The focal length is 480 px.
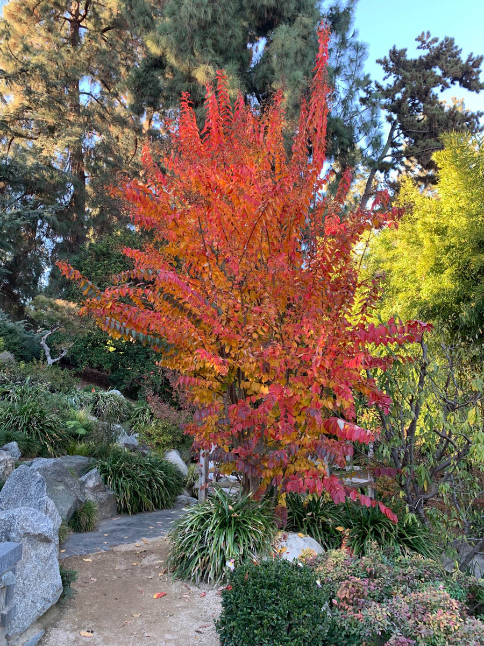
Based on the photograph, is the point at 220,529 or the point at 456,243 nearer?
the point at 220,529

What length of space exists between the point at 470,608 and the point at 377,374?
2308mm

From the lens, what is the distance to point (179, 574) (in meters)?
4.45

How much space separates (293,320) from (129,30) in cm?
1876

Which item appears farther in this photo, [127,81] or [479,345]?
[127,81]

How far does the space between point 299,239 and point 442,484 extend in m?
2.68

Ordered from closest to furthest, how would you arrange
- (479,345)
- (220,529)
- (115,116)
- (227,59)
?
(220,529)
(479,345)
(227,59)
(115,116)

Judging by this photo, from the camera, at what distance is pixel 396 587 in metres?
3.28

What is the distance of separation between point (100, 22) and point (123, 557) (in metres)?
19.8

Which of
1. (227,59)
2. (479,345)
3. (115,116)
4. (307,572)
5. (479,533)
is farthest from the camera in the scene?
(115,116)

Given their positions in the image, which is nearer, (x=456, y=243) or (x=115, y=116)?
(x=456, y=243)

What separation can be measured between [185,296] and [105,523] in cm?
366

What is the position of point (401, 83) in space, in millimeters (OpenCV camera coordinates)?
(5971, -8972, 18000)

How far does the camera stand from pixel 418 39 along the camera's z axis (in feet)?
59.1

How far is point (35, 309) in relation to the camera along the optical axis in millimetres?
12586

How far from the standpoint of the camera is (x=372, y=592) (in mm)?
3236

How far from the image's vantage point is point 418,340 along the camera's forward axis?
460cm

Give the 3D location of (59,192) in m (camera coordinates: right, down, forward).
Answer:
(-6.48, -4.61, 17.05)

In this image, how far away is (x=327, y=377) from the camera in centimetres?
402

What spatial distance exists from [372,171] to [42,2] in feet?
45.3

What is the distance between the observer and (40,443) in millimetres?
7500

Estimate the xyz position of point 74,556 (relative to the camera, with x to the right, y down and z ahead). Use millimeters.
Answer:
(-1702, 2368, 4883)

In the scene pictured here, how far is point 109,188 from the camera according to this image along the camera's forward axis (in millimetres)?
5020
